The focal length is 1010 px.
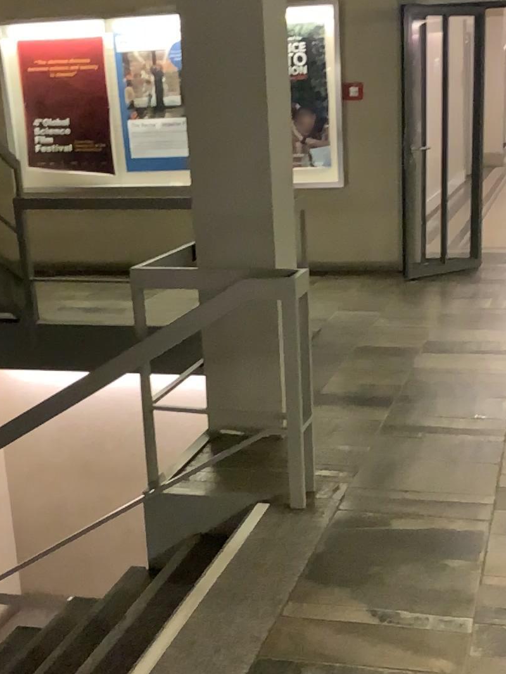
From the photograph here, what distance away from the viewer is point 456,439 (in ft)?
14.6

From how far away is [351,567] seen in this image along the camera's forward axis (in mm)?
3328

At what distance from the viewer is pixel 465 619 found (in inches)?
116

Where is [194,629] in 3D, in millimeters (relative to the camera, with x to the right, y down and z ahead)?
(-174, 873, 2988)

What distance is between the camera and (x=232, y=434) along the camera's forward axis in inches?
172

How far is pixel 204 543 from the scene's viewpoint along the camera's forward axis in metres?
3.95

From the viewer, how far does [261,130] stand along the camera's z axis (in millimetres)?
4397

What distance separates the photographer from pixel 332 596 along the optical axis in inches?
124

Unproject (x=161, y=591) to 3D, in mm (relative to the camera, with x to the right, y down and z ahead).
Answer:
(-326, 906, 3574)

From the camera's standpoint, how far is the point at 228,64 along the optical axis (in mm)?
4349

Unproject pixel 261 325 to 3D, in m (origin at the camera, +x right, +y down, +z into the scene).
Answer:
(0.04, -0.05, 4.51)

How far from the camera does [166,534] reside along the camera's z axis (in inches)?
158
